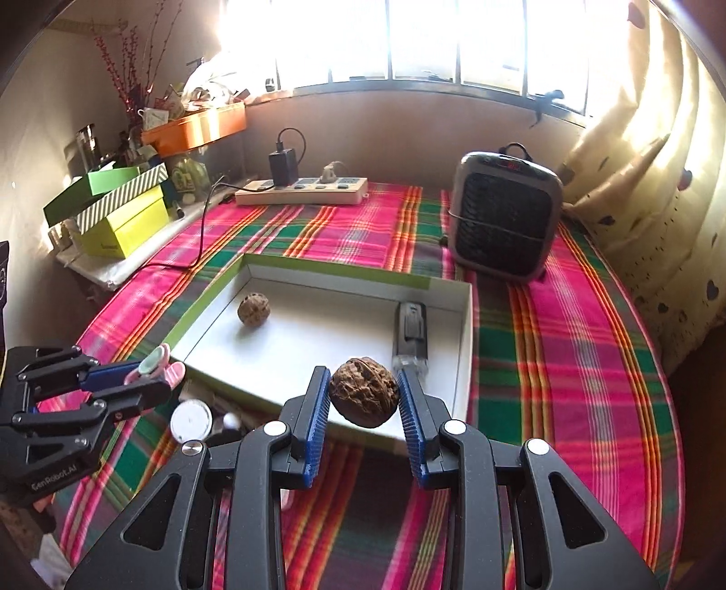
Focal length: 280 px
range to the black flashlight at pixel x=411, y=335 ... 20.7 cm
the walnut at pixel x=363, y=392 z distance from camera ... 10.3 cm
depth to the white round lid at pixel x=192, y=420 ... 15.2 cm
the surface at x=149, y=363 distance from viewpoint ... 12.9 cm
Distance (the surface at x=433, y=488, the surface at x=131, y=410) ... 14.8 cm
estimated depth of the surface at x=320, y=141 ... 56.3 cm
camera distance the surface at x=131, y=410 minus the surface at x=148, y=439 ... -6.2 cm
